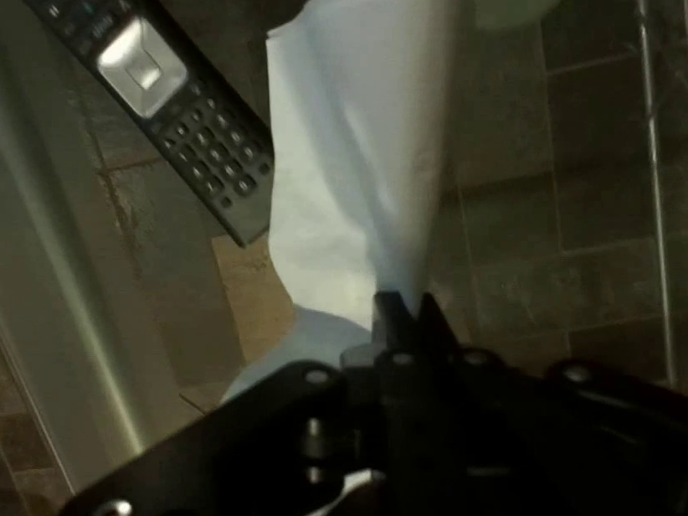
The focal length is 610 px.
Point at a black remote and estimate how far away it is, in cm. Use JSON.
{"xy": [94, 0], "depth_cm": 27.9}
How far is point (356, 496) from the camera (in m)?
0.092
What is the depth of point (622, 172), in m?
1.012
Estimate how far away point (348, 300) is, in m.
0.175
